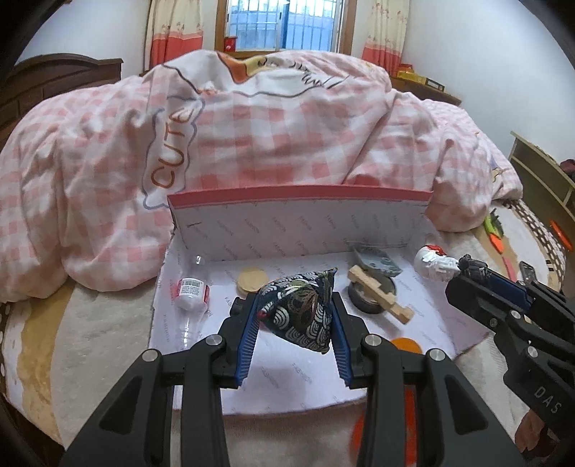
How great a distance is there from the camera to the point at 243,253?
0.771 feet

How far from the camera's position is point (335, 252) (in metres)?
0.26

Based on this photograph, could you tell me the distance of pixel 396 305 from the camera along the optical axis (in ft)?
0.59

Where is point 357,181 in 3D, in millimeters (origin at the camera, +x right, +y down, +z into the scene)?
(66, -61, 212)

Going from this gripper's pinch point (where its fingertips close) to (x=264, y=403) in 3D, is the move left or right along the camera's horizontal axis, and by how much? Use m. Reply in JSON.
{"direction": "left", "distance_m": 0.021}

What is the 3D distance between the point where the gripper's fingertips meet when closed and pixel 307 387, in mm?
85

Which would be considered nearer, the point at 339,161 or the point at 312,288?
the point at 312,288

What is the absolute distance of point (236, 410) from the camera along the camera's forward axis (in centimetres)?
12.9

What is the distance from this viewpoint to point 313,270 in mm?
236

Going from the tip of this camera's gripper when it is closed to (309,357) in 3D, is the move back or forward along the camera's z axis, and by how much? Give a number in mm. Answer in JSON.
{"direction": "forward", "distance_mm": 37}

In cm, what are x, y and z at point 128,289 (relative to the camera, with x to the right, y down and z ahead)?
(-18.4, 5.4, 19.2)

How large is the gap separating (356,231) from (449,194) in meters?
0.16

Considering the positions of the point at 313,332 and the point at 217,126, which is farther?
the point at 217,126

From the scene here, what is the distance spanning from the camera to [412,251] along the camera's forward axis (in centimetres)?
25.7

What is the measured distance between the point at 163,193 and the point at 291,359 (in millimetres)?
205

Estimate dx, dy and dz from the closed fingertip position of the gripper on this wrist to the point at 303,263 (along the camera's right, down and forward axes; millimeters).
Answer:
(13, -9, 112)

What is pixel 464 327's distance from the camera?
0.530 ft

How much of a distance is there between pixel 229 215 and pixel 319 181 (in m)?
0.10

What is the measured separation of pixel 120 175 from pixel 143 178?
0.092ft

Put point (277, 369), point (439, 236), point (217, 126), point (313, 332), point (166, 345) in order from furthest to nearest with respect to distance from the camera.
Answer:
1. point (439, 236)
2. point (217, 126)
3. point (277, 369)
4. point (166, 345)
5. point (313, 332)

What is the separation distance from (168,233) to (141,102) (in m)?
0.15

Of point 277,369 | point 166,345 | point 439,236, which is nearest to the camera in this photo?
point 166,345

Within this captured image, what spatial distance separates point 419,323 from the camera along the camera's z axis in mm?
191

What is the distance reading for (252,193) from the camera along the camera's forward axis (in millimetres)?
183

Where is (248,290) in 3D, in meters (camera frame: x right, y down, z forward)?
(-0.041, 0.045, 0.197)

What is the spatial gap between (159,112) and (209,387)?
0.786 feet

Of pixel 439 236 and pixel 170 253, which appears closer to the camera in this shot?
pixel 170 253
